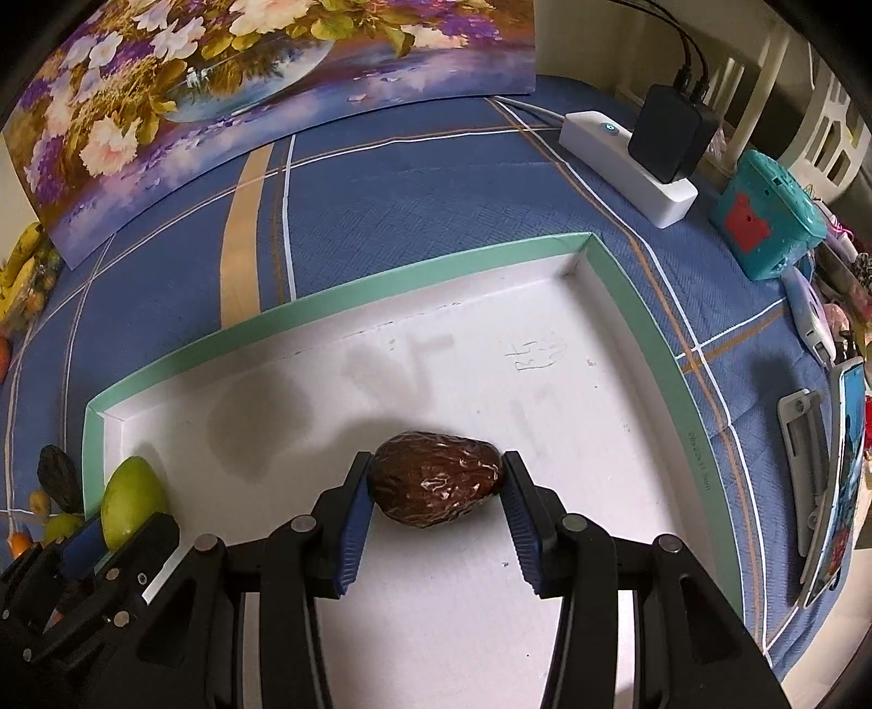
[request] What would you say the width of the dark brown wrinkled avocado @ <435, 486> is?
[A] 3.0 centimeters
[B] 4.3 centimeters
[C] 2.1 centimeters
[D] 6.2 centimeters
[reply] B
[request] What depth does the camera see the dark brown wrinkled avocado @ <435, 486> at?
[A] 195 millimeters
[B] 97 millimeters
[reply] B
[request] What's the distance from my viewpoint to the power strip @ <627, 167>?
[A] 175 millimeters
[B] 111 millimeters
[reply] A
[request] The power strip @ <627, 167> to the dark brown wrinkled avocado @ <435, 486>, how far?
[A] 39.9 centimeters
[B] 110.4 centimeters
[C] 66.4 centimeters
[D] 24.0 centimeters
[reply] D
